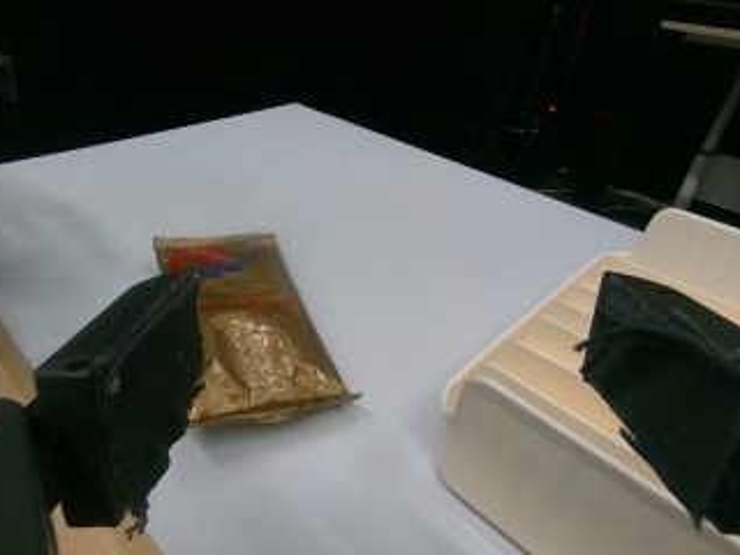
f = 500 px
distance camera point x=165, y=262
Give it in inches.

Around 14.0 inches.

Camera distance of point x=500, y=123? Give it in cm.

169.3 centimetres or so.

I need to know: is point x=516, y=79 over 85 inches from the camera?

no

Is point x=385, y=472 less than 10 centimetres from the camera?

no

